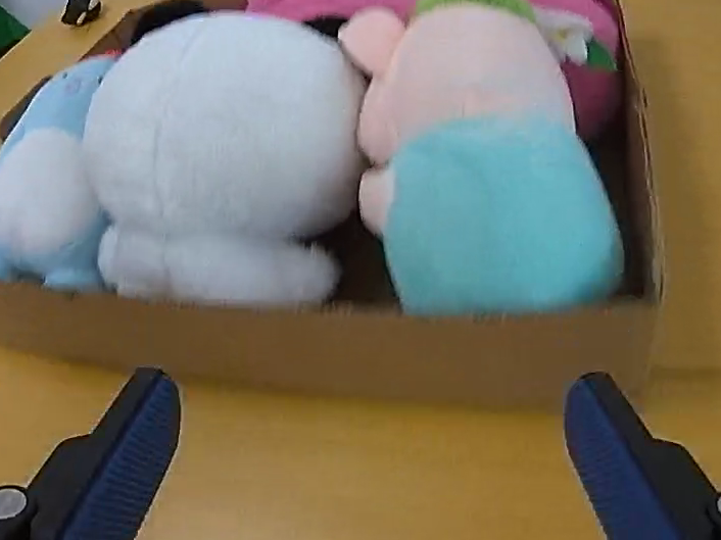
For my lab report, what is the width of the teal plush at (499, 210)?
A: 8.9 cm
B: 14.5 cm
A
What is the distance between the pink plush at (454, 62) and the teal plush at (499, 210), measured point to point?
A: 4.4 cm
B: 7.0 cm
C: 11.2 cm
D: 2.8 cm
B
